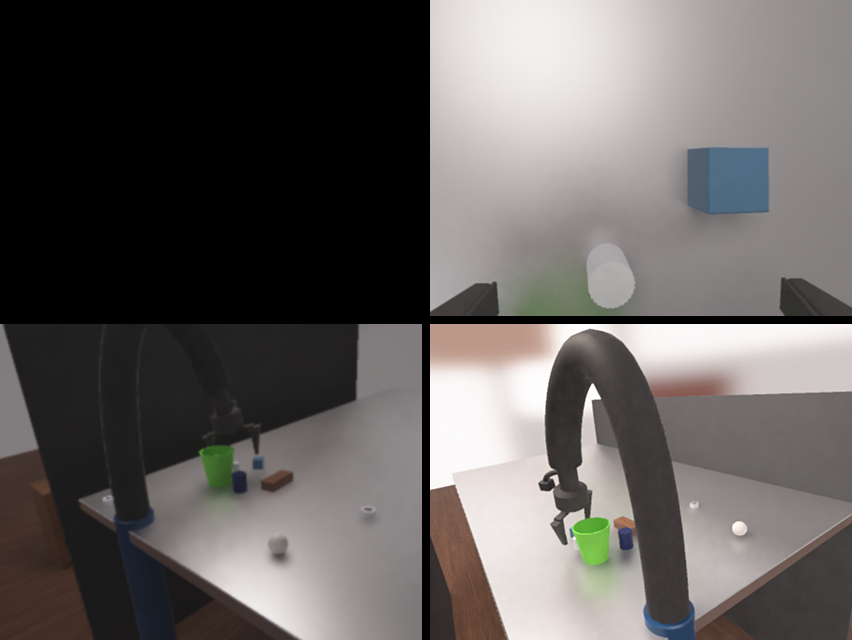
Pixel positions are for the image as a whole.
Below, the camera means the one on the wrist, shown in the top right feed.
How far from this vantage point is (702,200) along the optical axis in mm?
150

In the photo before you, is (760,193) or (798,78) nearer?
(760,193)

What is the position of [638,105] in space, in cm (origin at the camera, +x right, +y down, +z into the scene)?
(-0.1, -2.6, 16.7)

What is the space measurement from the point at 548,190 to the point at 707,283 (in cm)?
9.3

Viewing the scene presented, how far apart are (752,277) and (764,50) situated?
4.72 inches

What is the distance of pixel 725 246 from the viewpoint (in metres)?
0.175

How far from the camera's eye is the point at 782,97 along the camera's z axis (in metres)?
0.181

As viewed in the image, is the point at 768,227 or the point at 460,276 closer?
the point at 460,276

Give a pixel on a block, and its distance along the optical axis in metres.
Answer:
[728,180], 0.145 metres

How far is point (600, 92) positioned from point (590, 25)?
32 millimetres

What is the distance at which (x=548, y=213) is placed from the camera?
15.9cm

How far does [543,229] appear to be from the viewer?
159 mm

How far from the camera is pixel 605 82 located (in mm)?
164

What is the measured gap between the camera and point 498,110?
0.156 m

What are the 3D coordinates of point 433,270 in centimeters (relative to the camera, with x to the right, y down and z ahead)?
(-9.2, 5.0, 15.1)

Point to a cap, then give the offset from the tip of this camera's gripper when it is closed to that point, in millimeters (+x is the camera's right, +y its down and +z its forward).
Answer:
[609,276], offset (-12, -2, 13)

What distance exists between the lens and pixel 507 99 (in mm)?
156

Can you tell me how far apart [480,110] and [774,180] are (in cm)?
15.0

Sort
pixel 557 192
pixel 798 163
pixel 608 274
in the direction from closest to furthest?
pixel 608 274 < pixel 557 192 < pixel 798 163
